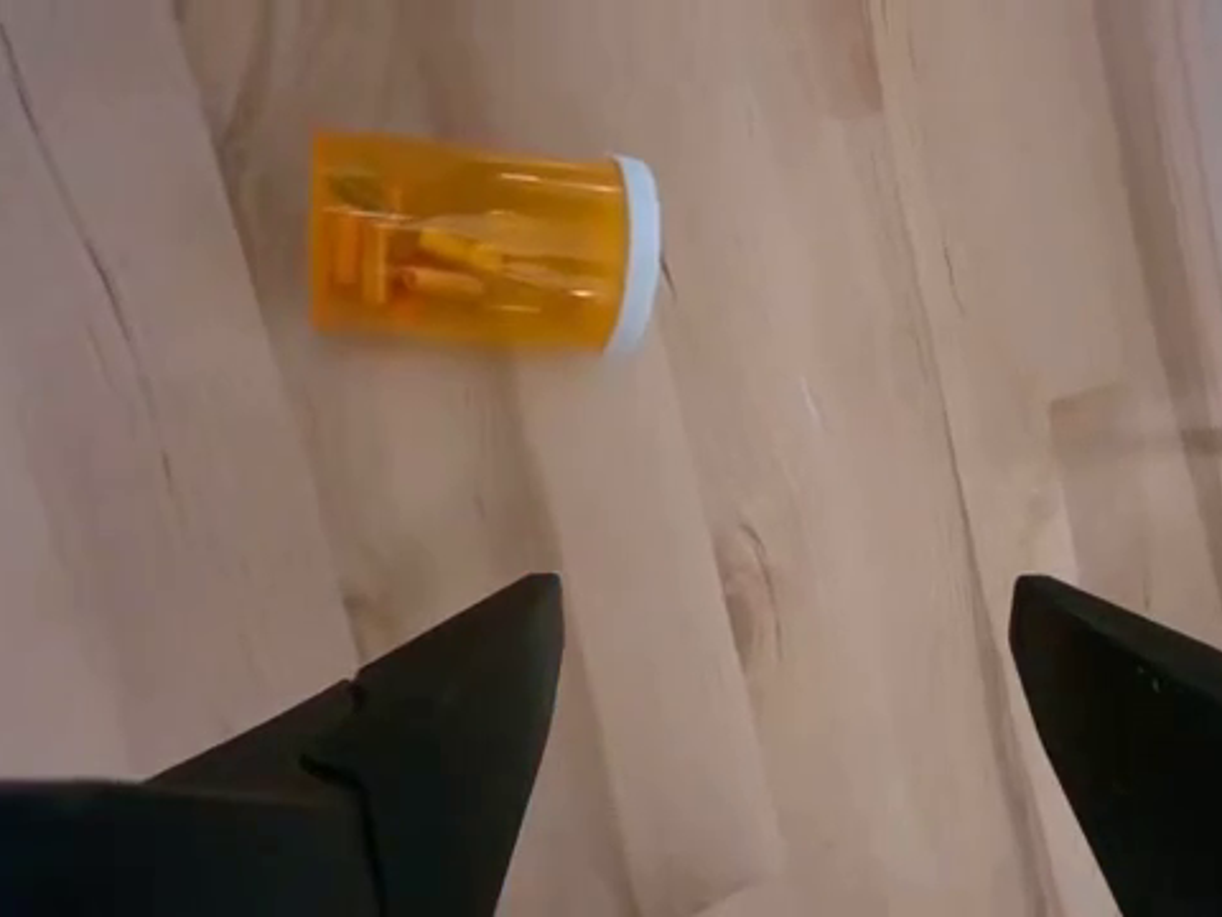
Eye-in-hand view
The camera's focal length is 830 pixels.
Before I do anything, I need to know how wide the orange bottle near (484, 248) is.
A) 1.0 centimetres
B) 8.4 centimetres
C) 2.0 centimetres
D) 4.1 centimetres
D
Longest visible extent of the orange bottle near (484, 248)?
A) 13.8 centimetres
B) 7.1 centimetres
B
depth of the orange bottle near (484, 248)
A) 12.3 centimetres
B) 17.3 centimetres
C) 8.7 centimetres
B
